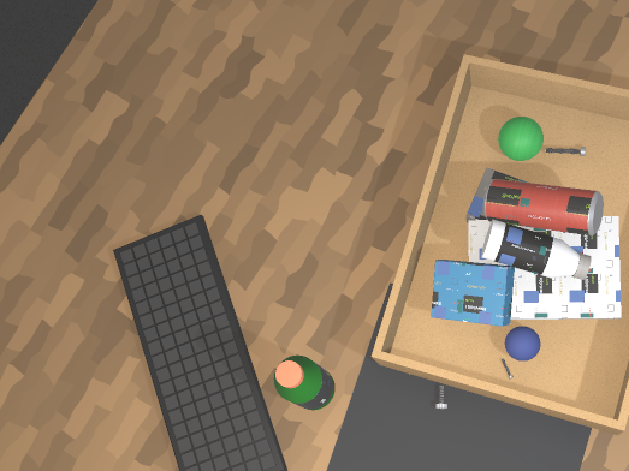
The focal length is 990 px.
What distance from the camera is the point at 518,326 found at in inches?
48.03

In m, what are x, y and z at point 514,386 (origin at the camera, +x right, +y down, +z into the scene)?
(0.245, 0.185, 1.202)

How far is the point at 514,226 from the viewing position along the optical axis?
1163mm

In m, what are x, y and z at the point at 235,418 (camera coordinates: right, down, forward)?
(-0.100, 0.232, 1.245)

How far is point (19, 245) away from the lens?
1385 mm

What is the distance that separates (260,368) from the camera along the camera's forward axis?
1.273m

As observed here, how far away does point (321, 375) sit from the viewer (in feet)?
3.820

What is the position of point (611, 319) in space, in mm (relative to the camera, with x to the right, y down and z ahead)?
(356, 100, 1176)

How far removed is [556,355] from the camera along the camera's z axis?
3.944 ft

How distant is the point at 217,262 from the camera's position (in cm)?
130.9

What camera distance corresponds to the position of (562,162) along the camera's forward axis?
4.144ft

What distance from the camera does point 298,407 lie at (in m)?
1.250

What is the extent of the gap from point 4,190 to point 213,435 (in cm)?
47.4
